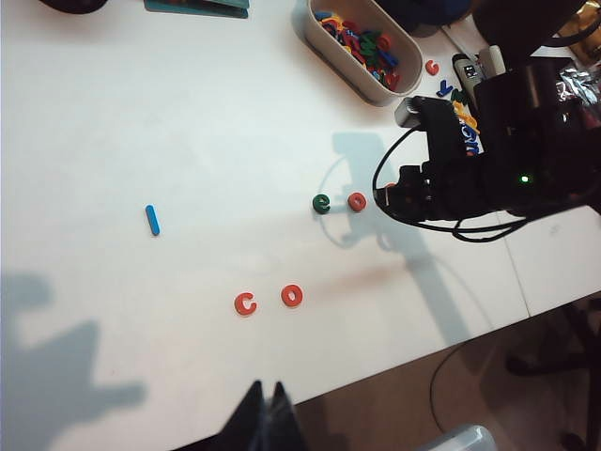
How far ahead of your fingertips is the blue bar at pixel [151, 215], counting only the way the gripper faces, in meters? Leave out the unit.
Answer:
0.32
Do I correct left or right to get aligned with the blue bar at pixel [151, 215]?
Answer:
left
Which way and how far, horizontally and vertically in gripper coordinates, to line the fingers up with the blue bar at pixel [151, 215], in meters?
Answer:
left by 0.15, then down by 0.12
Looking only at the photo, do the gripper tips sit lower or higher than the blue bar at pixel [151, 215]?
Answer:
lower
